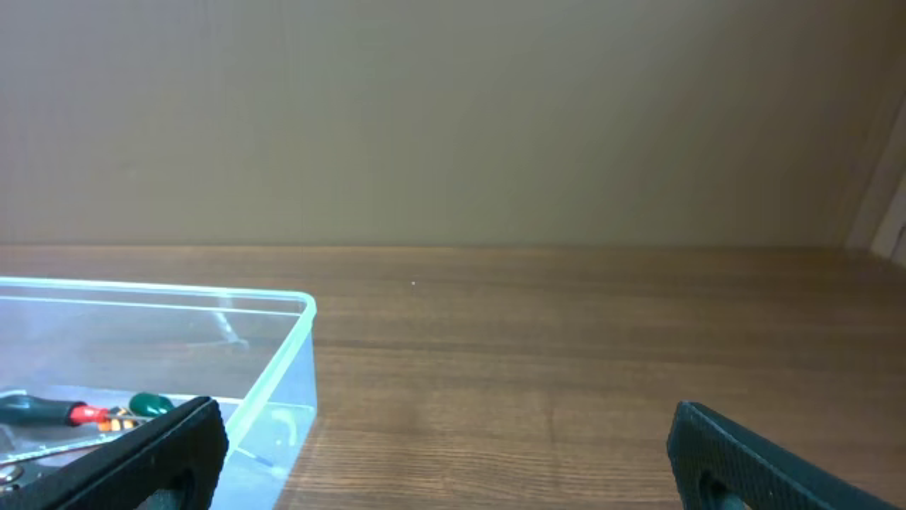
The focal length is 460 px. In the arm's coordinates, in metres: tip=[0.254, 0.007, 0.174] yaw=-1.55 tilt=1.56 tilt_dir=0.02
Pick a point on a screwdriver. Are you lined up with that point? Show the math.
Screwdriver: pixel (30, 411)
Going straight down, the gripper lands: below the picture
Error right in the picture ~ -0.300 m
Error up in the picture ~ 0.173 m
Picture right, in the arm's axes = (cos(yaw), sin(yaw)) = (cos(-1.55), sin(-1.55)) = (0.021, -1.000)
Picture up, in the arm's axes = (-sin(yaw), cos(yaw)) = (1.000, 0.021)
Move = error right * picture right + error up * picture up = -0.300 * (0.021, -1.000) + 0.173 * (1.000, 0.021) = (0.167, 0.304) m
Target = tip + move = (0.254, 0.007) + (0.167, 0.304) = (0.421, 0.311) m
Distance to move = sqrt(0.167**2 + 0.304**2) = 0.347 m
Lined up (within 0.02 m)? 0.347 >= 0.02, so no
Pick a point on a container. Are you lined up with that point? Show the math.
Container: pixel (105, 340)
Going straight down, the gripper lands: below the picture
Error right in the picture ~ -0.270 m
Error up in the picture ~ 0.221 m
Picture right, in the arm's axes = (cos(yaw), sin(yaw)) = (cos(-1.55), sin(-1.55)) = (0.021, -1.000)
Picture up, in the arm's axes = (-sin(yaw), cos(yaw)) = (1.000, 0.021)
Move = error right * picture right + error up * picture up = -0.270 * (0.021, -1.000) + 0.221 * (1.000, 0.021) = (0.215, 0.275) m
Target = tip + move = (0.254, 0.007) + (0.215, 0.275) = (0.469, 0.282) m
Distance to move = sqrt(0.215**2 + 0.275**2) = 0.349 m
Lined up (within 0.02 m)? 0.349 >= 0.02, so no
